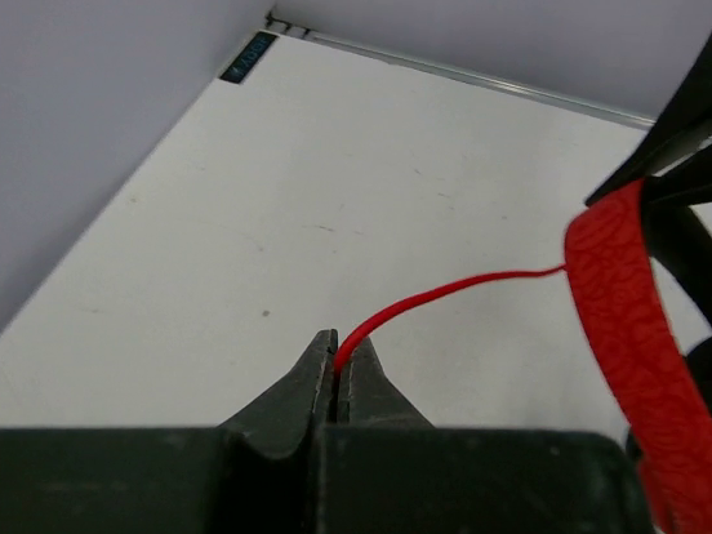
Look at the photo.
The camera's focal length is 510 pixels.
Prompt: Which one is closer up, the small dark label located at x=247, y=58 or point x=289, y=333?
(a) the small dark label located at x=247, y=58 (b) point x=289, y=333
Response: b

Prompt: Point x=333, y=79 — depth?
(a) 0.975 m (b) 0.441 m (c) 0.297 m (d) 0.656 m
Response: d

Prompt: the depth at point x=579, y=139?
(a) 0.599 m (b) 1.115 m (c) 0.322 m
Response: a

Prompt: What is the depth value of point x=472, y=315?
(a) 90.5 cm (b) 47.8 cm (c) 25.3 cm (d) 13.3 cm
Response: b

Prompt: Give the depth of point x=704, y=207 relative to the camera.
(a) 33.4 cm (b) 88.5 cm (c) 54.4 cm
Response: c

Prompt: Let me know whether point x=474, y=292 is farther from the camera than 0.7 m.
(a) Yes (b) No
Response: b

